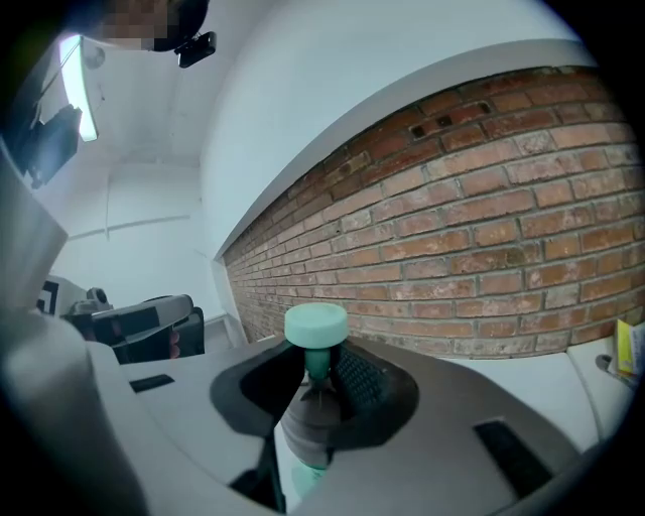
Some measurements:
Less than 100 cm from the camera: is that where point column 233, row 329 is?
Nope
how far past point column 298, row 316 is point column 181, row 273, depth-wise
Roughly 150.5 cm
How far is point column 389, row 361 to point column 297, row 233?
Roughly 65.0 cm
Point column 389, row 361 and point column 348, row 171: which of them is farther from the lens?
Point column 348, row 171
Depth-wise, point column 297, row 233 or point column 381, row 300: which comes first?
Point column 381, row 300
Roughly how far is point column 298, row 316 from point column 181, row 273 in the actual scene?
Roughly 233.1 cm
